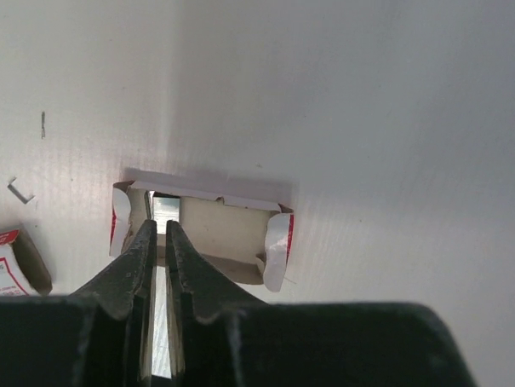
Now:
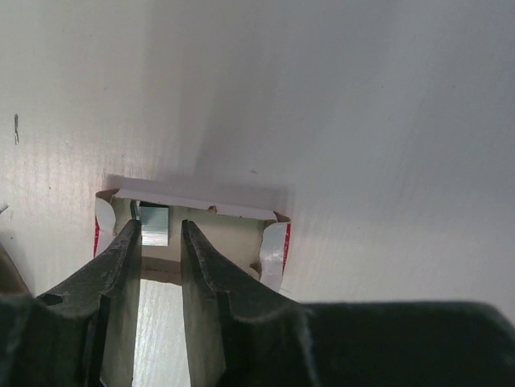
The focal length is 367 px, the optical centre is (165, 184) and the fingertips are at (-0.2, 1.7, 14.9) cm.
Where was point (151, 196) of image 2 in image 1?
[164, 187]
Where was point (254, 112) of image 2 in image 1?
[259, 110]
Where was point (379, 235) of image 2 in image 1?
[380, 228]
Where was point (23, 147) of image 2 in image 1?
[48, 141]
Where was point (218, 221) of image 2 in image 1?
[225, 211]
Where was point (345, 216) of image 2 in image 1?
[347, 209]
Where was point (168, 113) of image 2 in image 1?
[179, 111]
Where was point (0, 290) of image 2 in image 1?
[24, 272]
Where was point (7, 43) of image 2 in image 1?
[36, 48]
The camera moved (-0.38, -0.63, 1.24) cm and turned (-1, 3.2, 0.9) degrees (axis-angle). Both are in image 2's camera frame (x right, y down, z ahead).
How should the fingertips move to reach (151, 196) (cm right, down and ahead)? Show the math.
In image 1: (164, 187)
Lens distortion: small
With the camera's turn undone = (164, 187) rotated by (1, -3.2, -0.9) degrees = (143, 181)
Parallax in y = 181 - 196 = -15 px
Pixels from centre = 181 - 184 = -3 px
Depth = (focal length * move down - pixels from centre * move ahead) / parallax = (367 * (-0.63) - (-3) * 1.24) / (-15) = (-231.21 - (-3.72)) / (-15) = -227.49 / (-15) = 15.2 cm
Right of the camera = (x - centre x) * depth / focal length = (151 - 165) * 15.2 / 367 = -0.6 cm
Down from the camera = (y - centre y) * depth / focal length = (196 - 184) * 15.2 / 367 = 0.5 cm
Offset = (right, down, depth) - fingertips = (-0.6, 0.5, 15.2) - (-0.2, 1.7, 14.9) = (-0.4, -1.2, 0.3) cm
Would the fingertips close on that exact spot? maybe
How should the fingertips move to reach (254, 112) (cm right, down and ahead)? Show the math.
In image 1: (259, 110)
Lens distortion: small
With the camera's turn undone = (259, 110) rotated by (1, -3.2, -0.9) degrees = (237, 103)
Parallax in x = 237 - 254 = -17 px
Pixels from centre = 237 - 165 = 72 px
Depth = (focal length * move right - pixels from centre * move ahead) / parallax = (367 * (-0.38) - 72 * 1.24) / (-17) = (-139.46 - 89.28) / (-17) = -228.74 / (-17) = 13.5 cm
Right of the camera = (x - centre x) * depth / focal length = (254 - 165) * 13.5 / 367 = 3.3 cm
Down from the camera = (y - centre y) * depth / focal length = (112 - 184) * 13.5 / 367 = -2.6 cm
Offset = (right, down, depth) - fingertips = (3.3, -2.6, 13.5) - (-0.2, 1.7, 14.9) = (3.5, -4.3, -1.4) cm
Would the fingertips close on that exact spot? no
